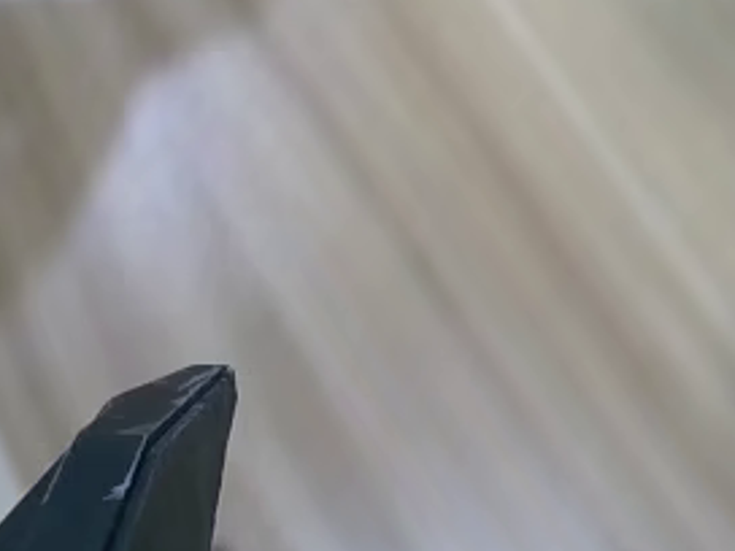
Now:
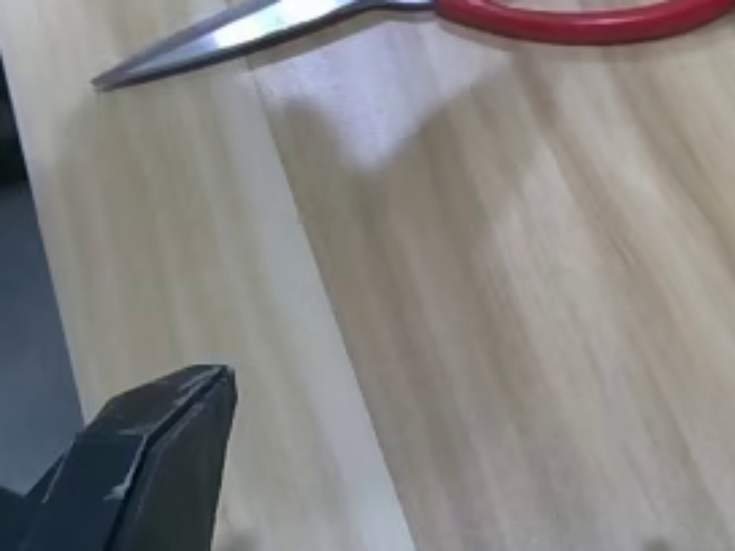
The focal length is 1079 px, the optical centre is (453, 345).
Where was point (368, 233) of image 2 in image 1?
out of view
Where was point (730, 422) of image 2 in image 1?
[258, 176]
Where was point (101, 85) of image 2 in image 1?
out of view
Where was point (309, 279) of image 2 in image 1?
out of view
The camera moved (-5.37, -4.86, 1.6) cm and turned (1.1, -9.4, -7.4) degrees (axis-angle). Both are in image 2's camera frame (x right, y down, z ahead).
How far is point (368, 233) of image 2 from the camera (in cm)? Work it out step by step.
In image 1: out of view, so can't triangulate
Depth ≈ 23.0 cm
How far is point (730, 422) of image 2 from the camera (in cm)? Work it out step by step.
In image 1: (258, 176)
Lens distortion: small
Corrected for the turn = (258, 176) rotated by (-1.1, 9.4, 7.4) degrees = (458, 187)
Disparity in x = 458 - 730 = -272 px
Pixels from centre = 458 - 453 = 5 px
Depth = (focal length · move right - pixels from centre · move ahead) / disparity = (1079 · (-5.37) - 5 · 1.6) / (-272) = (-5794.23 - 8) / (-272) = -5802.23 / (-272) = 21.3 cm
